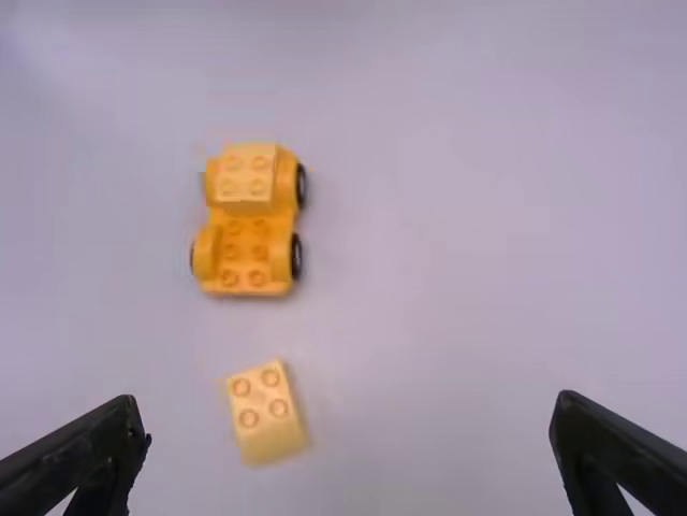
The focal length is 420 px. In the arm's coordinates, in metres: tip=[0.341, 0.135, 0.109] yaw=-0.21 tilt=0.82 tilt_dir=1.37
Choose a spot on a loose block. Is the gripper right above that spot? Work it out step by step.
Loose block: pixel (266, 417)
Going straight down, the gripper lands at: (352, 423)
Gap right in the image ≈ -0.045 m
Gap up in the image ≈ 0.003 m
Image right, in the arm's axes = (cos(yaw), sin(yaw)) = (cos(-0.21), sin(-0.21)) = (0.978, -0.208)
Image up, in the arm's axes = (-sin(yaw), cos(yaw)) = (0.208, 0.978)
Move = gap right * image right + gap up * image up = -0.045 * (0.978, -0.208) + 0.003 * (0.208, 0.978) = (-0.043, 0.012) m
Goal = tip + move = (0.341, 0.135) + (-0.043, 0.012) = (0.298, 0.147) m
Distance to move = sqrt((-0.043)^2 + 0.012^2) = 0.045 m
Lined up (within 0.02 m)? 0.045 >= 0.02, so no
